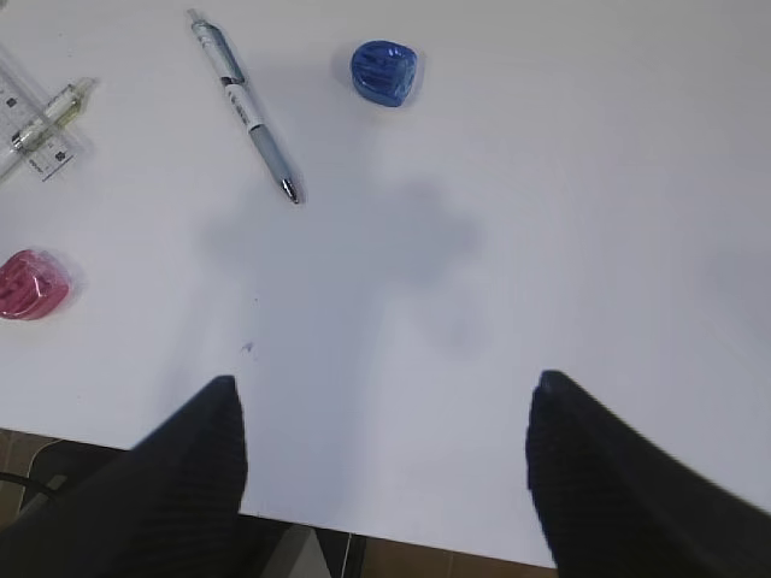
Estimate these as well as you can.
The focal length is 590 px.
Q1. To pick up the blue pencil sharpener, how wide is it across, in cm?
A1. 4.1 centimetres

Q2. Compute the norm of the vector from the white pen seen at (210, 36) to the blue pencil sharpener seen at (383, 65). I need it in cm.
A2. 11.6 centimetres

